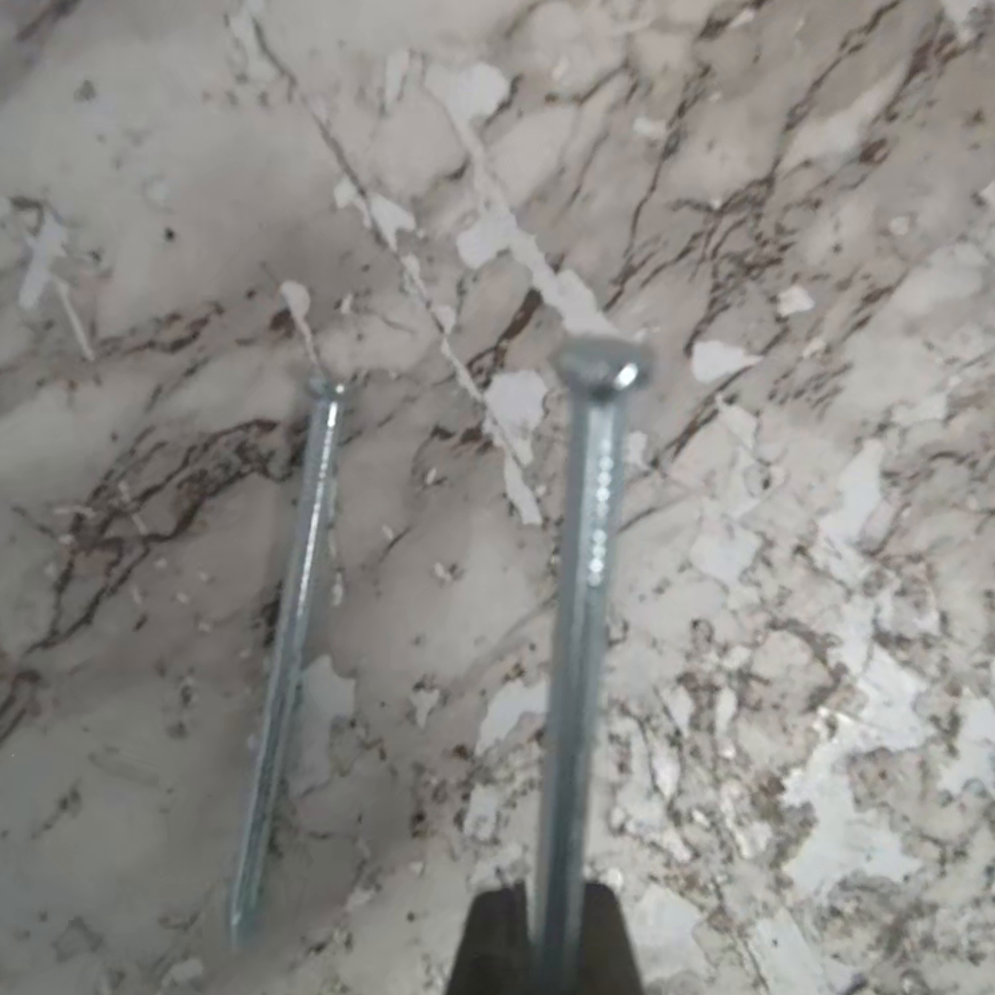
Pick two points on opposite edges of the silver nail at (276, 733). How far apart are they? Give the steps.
Actual span ≈ 7.1 cm
Edges: (245, 943), (330, 379)
Span in the image = √((330 - 245)² + (943 - 379)²) = 570 px
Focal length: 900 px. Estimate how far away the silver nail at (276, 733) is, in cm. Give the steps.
Depth = focal length · actual span / span in the image = 900 · 7.1 / 570 = 11.2 cm
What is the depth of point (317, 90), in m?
0.118
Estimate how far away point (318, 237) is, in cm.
11.8
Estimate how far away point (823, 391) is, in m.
0.130
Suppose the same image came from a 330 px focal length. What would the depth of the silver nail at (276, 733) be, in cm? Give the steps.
Depth = focal length · actual span / span in the image = 330 · 7.1 / 570 = 4.1 cm
